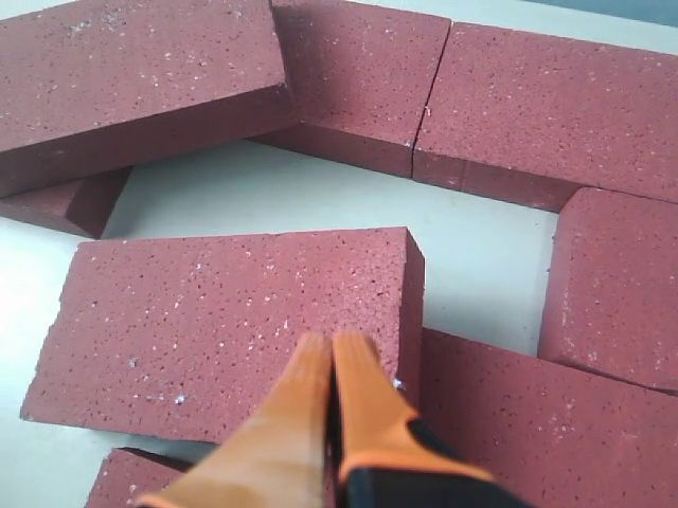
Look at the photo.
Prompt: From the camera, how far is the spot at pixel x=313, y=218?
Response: approximately 411mm

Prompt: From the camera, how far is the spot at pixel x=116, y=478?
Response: approximately 307mm

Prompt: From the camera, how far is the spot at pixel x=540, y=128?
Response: approximately 364mm

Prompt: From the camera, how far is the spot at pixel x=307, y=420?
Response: approximately 80mm

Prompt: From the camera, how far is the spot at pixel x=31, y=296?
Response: approximately 410mm

